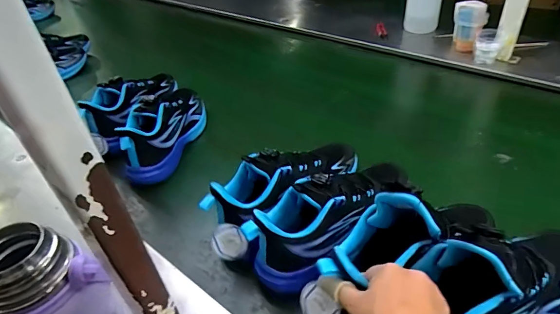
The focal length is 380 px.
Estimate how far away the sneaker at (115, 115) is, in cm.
80.9
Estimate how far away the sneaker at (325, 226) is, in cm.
52.4
